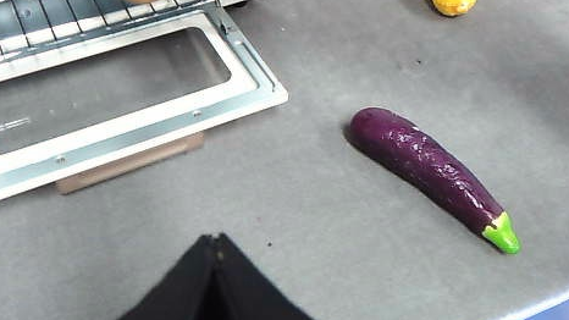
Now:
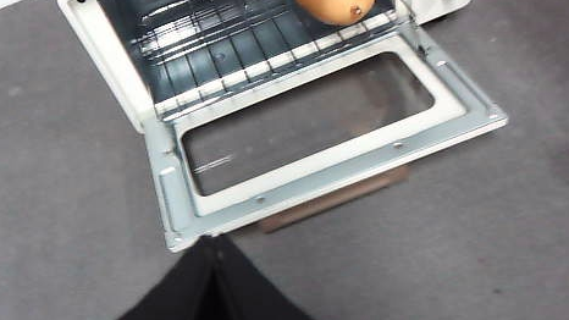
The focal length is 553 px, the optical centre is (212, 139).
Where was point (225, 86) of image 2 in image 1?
[29, 43]
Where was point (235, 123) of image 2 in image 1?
[37, 83]
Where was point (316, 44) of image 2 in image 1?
[128, 12]
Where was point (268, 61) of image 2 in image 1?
[77, 23]
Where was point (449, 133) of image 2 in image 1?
[241, 105]
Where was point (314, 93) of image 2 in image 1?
[122, 60]
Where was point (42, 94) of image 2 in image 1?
out of view
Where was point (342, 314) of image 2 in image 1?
[135, 271]
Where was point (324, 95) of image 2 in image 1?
[131, 64]
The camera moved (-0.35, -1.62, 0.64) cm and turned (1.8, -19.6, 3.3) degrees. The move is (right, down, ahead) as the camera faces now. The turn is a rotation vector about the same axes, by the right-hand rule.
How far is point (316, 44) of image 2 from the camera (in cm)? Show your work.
Same point in image 1: (128, 12)
Lens distortion: small
Without the rotation = (128, 12) rotated by (-1.8, 19.6, -3.3) degrees = (312, 29)
Parallax in y = 29 - 44 = -15 px
Pixels from centre = 29 - 139 = -110 px
Depth = (focal length × move down - pixels from centre × move ahead) / parallax = (553 × (-1.62) - (-110) × 0.64) / (-15) = (-895.86 - (-70.4)) / (-15) = -825.46 / (-15) = 55.0 cm
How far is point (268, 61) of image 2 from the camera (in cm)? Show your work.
Same point in image 1: (77, 23)
Lens distortion: small
Without the rotation = (77, 23) rotated by (-1.8, 19.6, -3.3) degrees = (263, 46)
Parallax in y = 46 - 61 = -15 px
Pixels from centre = 46 - 139 = -93 px
Depth = (focal length × move down - pixels from centre × move ahead) / parallax = (553 × (-1.62) - (-93) × 0.64) / (-15) = (-895.86 - (-59.52)) / (-15) = -836.34 / (-15) = 55.8 cm
